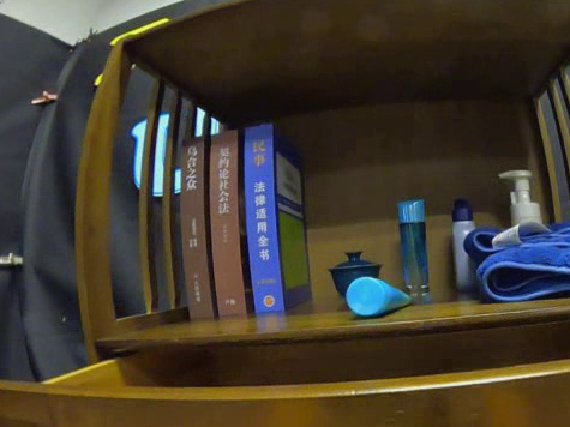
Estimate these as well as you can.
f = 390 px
1. Hey, which is nearer the camera, the wooden cabinet seen at (395, 37) or the folded blue towel seen at (565, 260)?
[a] the folded blue towel [b] the wooden cabinet
a
2. the depth at the point at (112, 103)?
[a] 20.8cm [b] 38.3cm
b
3. Estimate depth: the point at (509, 37).
[a] 40.8cm [b] 11.4cm [c] 6.0cm [d] 21.5cm
a
4. Order the point at (442, 31) and the point at (291, 58) by distance to the camera: which is closest?
[a] the point at (291, 58) [b] the point at (442, 31)
b
5. Depth estimate for the point at (551, 158), please.
[a] 52.6cm [b] 25.9cm
a
6. Depth of the point at (177, 252) from the viewer?
[a] 16.9cm [b] 24.1cm [c] 34.4cm [d] 49.1cm
d
7. How far off is the point at (502, 198) from whoever took this picture?
[a] 29.2cm [b] 7.9cm [c] 56.2cm [d] 15.2cm
c
